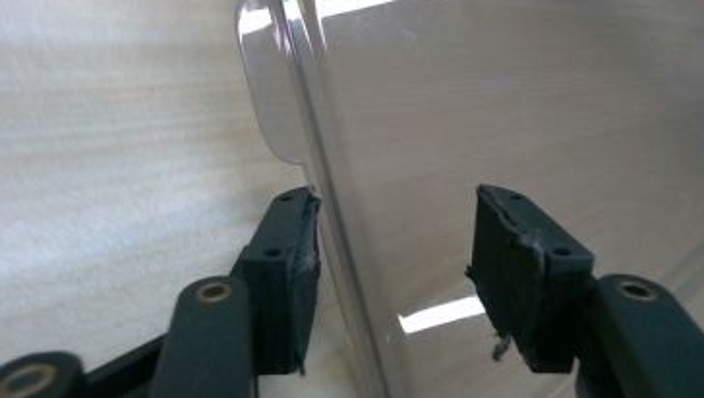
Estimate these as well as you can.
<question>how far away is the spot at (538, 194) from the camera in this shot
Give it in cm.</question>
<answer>Looking through the camera, the spot at (538, 194) is about 17.4 cm away.</answer>
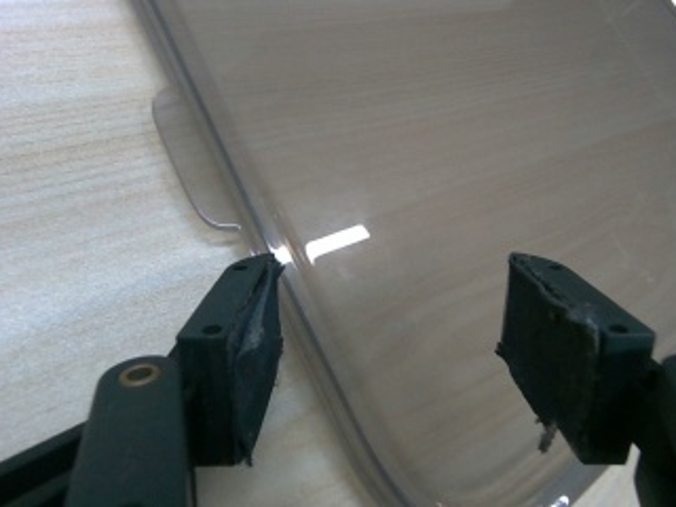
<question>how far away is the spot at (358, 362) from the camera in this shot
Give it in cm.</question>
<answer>Looking through the camera, the spot at (358, 362) is about 11.6 cm away.</answer>
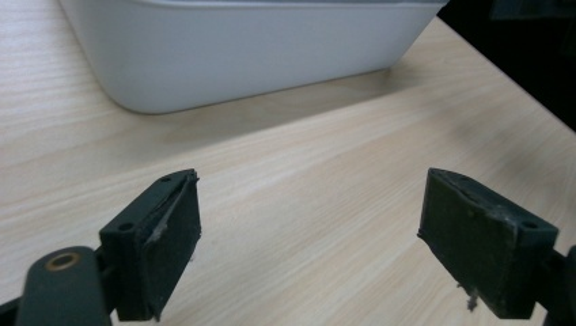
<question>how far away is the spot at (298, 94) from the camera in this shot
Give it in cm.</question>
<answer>Looking through the camera, the spot at (298, 94) is about 25.6 cm away.</answer>
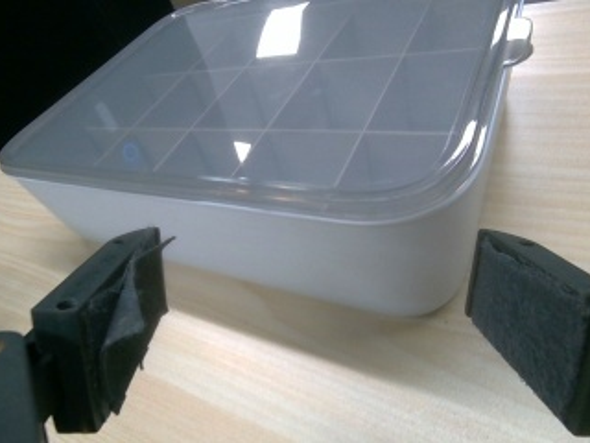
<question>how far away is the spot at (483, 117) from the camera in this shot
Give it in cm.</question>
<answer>Looking through the camera, the spot at (483, 117) is about 16.2 cm away.</answer>
